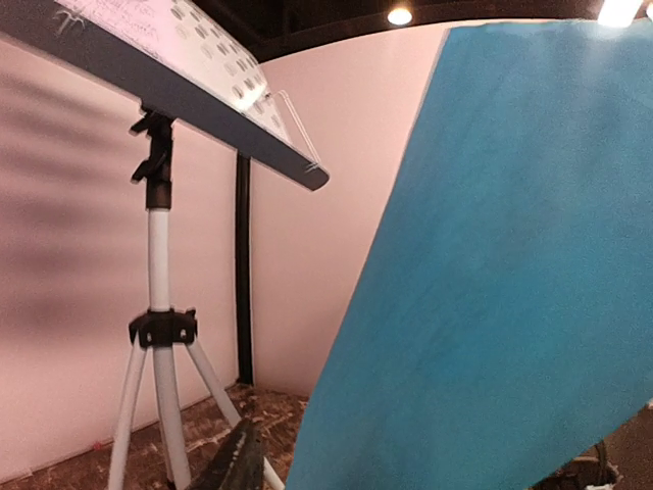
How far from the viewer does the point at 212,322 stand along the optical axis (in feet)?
2.852

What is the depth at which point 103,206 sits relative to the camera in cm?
56.5

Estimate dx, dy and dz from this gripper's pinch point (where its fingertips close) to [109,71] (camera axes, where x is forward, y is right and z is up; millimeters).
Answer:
(72, -126, 157)

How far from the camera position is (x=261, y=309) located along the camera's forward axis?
0.963 m

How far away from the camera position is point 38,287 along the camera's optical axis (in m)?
0.440

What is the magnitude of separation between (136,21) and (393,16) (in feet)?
8.834

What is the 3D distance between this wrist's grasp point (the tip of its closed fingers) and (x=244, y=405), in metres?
0.741

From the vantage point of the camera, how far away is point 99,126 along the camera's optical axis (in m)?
0.542

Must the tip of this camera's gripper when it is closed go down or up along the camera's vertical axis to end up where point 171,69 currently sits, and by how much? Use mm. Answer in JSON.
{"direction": "up", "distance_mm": 165}

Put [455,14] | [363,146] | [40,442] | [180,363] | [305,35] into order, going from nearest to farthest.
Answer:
[40,442] → [180,363] → [363,146] → [455,14] → [305,35]

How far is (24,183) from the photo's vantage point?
0.414 m

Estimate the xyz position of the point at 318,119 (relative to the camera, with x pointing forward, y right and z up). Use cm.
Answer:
(89.5, 0.2, 33.8)

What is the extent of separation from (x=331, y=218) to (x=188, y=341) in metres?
0.628

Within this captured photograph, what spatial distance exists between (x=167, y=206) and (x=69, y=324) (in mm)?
399

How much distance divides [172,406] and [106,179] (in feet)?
1.554

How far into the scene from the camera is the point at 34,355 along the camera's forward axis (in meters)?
0.422

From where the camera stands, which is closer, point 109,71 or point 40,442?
point 109,71

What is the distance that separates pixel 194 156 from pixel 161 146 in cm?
58.6

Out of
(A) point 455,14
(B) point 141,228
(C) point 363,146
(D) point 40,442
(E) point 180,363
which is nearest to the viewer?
(D) point 40,442

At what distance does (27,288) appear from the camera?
42.2cm

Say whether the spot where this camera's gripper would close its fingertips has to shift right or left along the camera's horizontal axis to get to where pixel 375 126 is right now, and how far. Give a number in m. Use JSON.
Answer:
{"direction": "right", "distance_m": 0.142}

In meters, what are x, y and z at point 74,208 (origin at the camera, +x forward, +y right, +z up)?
(0.507, -0.424, 0.066)

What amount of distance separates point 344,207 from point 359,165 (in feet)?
0.363

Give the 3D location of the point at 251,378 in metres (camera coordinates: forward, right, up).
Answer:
(0.959, -0.193, -0.382)

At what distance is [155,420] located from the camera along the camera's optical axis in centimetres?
64.6

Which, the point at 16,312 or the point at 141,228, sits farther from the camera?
the point at 141,228

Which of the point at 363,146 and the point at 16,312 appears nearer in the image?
the point at 16,312
